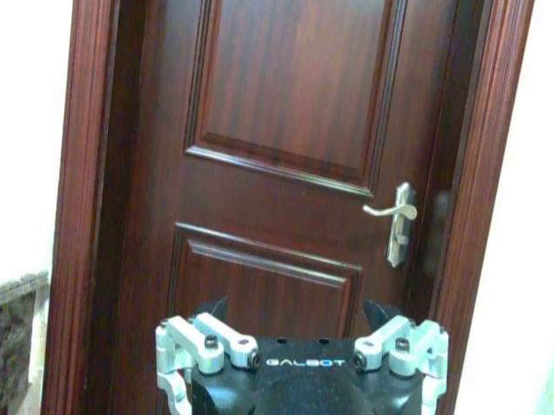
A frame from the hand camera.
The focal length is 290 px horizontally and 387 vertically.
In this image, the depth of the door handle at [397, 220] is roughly 64 centimeters.
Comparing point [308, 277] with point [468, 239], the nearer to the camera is point [468, 239].
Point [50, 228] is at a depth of 58 centimeters.
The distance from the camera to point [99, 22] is 54 centimeters.
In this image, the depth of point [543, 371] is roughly 57 centimeters.
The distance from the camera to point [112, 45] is 55 centimeters.
